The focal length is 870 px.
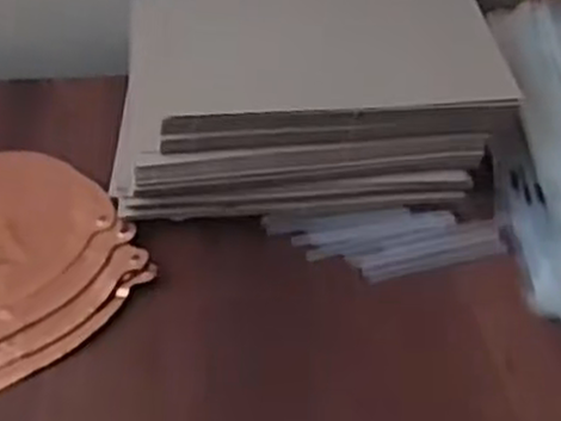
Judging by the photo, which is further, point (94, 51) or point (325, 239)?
point (94, 51)

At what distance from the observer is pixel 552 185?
0.465 m

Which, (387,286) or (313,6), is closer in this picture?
(387,286)

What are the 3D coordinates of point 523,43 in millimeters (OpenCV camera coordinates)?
(153, -105, 539)

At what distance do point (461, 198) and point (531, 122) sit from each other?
0.064 meters

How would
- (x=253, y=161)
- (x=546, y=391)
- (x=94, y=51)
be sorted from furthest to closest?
(x=94, y=51) > (x=253, y=161) > (x=546, y=391)

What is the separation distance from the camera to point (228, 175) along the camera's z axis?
467 millimetres

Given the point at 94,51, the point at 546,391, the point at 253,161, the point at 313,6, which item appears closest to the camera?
the point at 546,391

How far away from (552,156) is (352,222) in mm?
116

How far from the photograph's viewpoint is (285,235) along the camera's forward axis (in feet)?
1.573

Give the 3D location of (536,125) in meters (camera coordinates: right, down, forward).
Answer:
(0.147, -0.049, 0.496)

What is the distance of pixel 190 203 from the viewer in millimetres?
473

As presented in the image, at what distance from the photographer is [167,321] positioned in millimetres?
443

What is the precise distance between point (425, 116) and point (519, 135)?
66 millimetres

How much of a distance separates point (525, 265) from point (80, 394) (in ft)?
0.779

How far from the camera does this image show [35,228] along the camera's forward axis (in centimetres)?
48.0

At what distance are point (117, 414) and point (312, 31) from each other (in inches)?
9.97

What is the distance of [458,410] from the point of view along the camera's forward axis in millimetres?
412

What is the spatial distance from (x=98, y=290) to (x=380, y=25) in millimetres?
228

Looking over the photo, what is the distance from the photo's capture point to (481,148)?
0.479m

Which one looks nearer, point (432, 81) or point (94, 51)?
point (432, 81)

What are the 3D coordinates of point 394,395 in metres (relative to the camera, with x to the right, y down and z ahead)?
(0.054, 0.087, 0.416)

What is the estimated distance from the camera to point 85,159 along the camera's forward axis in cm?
52.0
